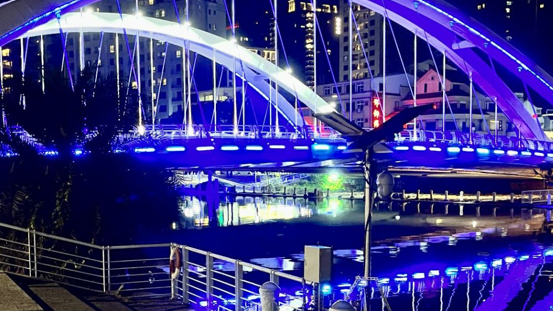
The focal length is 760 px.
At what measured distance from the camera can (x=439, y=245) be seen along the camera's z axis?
31.8 meters

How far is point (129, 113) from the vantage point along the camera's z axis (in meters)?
19.4

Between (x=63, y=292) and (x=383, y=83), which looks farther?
(x=383, y=83)

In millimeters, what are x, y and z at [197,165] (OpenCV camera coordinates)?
(-4006, 533, 38689)

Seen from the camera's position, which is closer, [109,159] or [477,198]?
[109,159]

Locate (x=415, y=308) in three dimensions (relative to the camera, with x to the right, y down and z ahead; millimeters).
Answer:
(3125, 3432, 16878)

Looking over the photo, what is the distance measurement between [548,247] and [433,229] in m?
10.8

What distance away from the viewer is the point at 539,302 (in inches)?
704

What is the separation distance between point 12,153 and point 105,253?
16.5ft

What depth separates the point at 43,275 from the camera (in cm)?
1608

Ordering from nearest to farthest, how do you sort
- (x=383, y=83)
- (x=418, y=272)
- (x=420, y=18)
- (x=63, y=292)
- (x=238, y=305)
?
(x=238, y=305), (x=63, y=292), (x=418, y=272), (x=420, y=18), (x=383, y=83)

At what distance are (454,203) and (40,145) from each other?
2102 inches

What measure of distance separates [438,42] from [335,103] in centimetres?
1695

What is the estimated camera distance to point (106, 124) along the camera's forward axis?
18.8 meters

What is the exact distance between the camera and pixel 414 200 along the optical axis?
7107cm

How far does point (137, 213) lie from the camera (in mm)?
18243

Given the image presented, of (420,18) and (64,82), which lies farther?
(420,18)

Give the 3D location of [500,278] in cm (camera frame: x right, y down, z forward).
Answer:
(652, 357, 2188)

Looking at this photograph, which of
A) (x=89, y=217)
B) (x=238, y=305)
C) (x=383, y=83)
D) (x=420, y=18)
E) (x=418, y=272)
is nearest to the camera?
(x=238, y=305)

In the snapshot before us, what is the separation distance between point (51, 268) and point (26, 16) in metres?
22.2

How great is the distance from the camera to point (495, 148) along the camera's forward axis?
176ft

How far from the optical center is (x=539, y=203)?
59.3 meters

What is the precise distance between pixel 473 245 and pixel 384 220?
16.8 m
